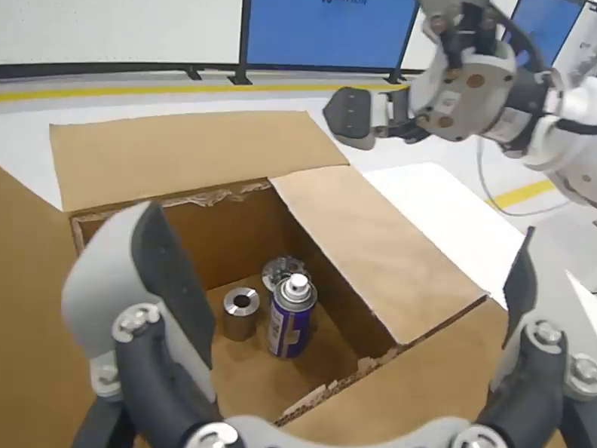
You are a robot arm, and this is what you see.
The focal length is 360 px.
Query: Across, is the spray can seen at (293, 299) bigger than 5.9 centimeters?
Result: No.
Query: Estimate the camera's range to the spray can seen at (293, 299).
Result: 351 millimeters from the camera.
